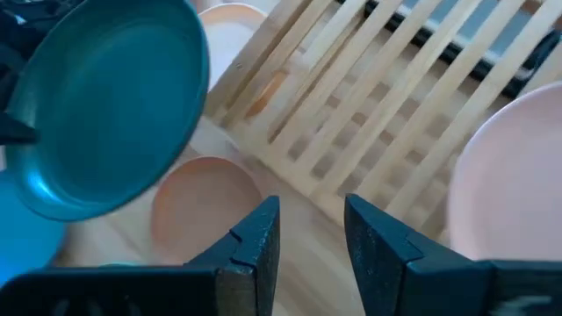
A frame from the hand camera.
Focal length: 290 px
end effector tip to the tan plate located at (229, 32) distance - 0.444 meters
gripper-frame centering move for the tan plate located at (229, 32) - left 0.107 meters, up 0.087 meters
